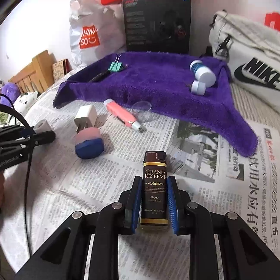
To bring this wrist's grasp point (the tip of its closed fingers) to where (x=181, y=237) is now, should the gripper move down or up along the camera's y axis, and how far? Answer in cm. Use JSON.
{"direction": "down", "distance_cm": 3.8}

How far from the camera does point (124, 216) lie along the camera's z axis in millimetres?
72

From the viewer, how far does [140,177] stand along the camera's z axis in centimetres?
11.4

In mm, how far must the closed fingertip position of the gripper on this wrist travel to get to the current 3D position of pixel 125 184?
30

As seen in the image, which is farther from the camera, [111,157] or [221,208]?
[111,157]

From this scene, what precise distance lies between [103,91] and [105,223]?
197 mm

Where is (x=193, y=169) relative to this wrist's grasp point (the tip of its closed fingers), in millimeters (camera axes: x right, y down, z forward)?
(41, -12, 2)

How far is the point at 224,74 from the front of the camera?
0.205 meters

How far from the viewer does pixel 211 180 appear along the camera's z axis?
4.59 inches

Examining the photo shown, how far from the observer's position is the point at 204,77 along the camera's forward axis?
20.6 cm

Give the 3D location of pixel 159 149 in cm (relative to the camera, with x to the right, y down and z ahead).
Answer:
(2.3, 1.1, 15.0)

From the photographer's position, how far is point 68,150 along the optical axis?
0.547 ft

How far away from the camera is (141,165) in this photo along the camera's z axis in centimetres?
14.0

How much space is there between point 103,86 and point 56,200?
17.6cm

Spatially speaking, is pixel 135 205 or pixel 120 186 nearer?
pixel 135 205

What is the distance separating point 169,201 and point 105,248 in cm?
6.1

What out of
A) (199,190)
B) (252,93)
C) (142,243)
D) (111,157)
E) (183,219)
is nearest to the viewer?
(183,219)

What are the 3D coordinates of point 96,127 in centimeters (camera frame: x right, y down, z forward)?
(-6.5, -2.0, 19.1)

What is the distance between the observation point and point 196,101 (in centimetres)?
14.6

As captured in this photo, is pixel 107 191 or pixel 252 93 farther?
pixel 252 93

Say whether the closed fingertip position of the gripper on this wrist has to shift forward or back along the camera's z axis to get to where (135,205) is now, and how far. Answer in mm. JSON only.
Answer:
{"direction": "back", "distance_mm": 47}

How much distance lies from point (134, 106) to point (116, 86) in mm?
42

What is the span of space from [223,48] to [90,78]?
33.5 centimetres

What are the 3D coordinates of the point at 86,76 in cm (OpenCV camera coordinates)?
(-14.2, -16.4, 29.6)

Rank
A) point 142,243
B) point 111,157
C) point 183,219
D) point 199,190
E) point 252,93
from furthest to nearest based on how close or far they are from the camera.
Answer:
point 252,93
point 111,157
point 199,190
point 142,243
point 183,219

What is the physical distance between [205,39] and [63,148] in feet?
1.676

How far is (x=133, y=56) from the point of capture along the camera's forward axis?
0.330 metres
